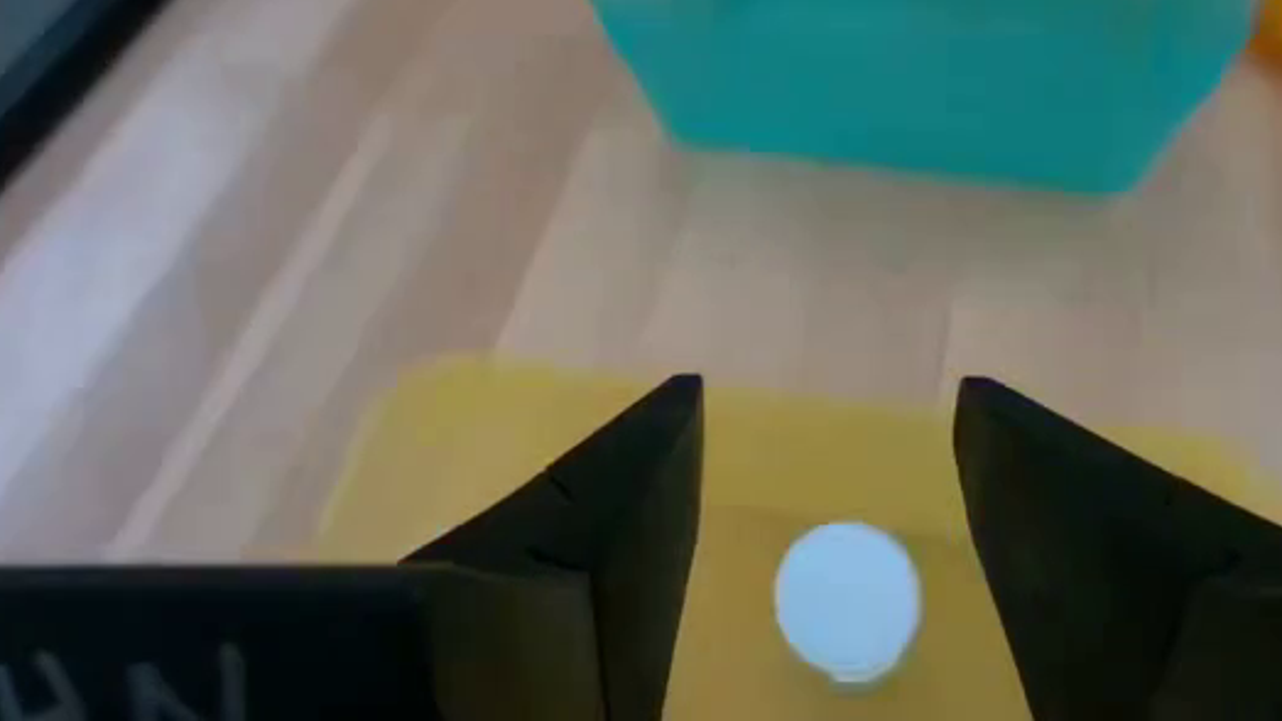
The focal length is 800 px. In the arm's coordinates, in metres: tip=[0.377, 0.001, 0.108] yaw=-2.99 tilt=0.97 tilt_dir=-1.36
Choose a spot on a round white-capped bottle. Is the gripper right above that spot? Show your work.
Round white-capped bottle: pixel (846, 597)
Where the gripper would land: (835, 540)
Gap right in the image ≈ 0.001 m
Gap up in the image ≈ -0.010 m
Image right, in the arm's axes = (cos(yaw), sin(yaw)) = (cos(-2.99), sin(-2.99)) = (-0.989, -0.151)
Image up, in the arm's axes = (-sin(yaw), cos(yaw)) = (0.151, -0.989)
Move = gap right · image right + gap up · image up = 0.001 · (-0.989, -0.151) + (-0.010) · (0.151, -0.989) = (-0.002, 0.010) m
New position = tip + move = (0.377, 0.001) + (-0.002, 0.010) = (0.375, 0.011) m
Distance to move = √((-0.002)² + 0.010²) = 0.010 m
Lined up (within 0.02 m)? 0.010 < 0.02, so yes
